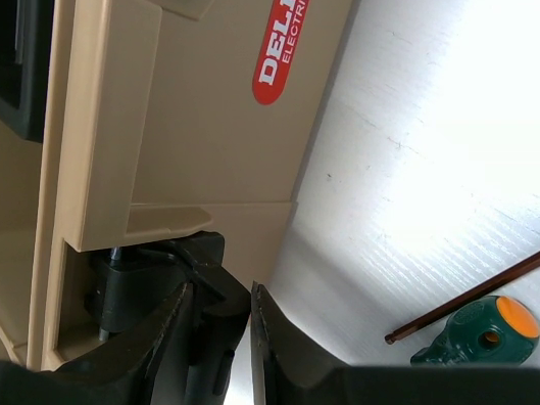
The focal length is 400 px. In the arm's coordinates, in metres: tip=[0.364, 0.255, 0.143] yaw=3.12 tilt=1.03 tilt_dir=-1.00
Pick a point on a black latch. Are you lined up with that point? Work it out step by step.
Black latch: pixel (214, 346)
Going straight down, the gripper lands at: (223, 293)
Offset right in the picture ≈ 0.009 m (measured parallel to the ground, though from here the point appears left of the landing spot)
Offset up in the picture ≈ -0.015 m
Picture right, in the arm's axes = (cos(yaw), sin(yaw)) = (cos(3.12), sin(3.12)) = (-1.000, 0.022)
Picture up, in the arm's axes = (-sin(yaw), cos(yaw)) = (-0.022, -1.000)
Move = offset right × picture right + offset up × picture up = 0.009 × (-1.000, 0.022) + (-0.015) × (-0.022, -1.000) = (-0.009, 0.015) m
Target = tip + move = (0.364, 0.255) + (-0.009, 0.015) = (0.355, 0.270) m
Distance to move = √((-0.009)² + 0.015²) = 0.017 m
Lined up (within 0.02 m)? 0.017 < 0.02, so yes
